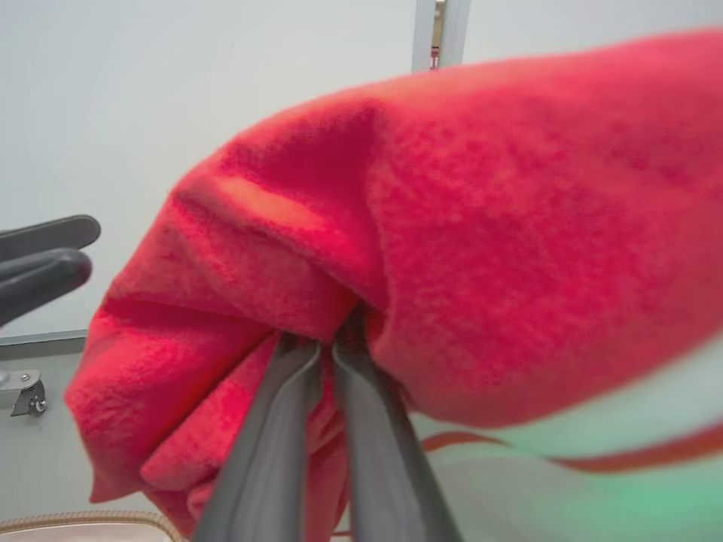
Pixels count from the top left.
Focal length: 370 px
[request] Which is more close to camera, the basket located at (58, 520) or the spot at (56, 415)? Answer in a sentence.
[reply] Between the basket located at (58, 520) and the spot at (56, 415), the one more in the foreground is the basket located at (58, 520).
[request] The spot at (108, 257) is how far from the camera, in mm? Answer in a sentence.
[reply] The depth of the spot at (108, 257) is 646mm.
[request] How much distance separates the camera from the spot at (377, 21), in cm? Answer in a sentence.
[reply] From where the picture was taken, the spot at (377, 21) is about 56.9cm away.
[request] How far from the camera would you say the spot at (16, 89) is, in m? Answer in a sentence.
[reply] From the viewpoint of this photo, the spot at (16, 89) is 0.476m away.
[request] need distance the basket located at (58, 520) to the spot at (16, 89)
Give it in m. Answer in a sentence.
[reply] The real-world distance between the basket located at (58, 520) and the spot at (16, 89) is approximately 0.593m.
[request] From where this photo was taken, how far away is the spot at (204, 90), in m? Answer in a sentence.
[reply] The distance from the camera to the spot at (204, 90) is 0.550m.
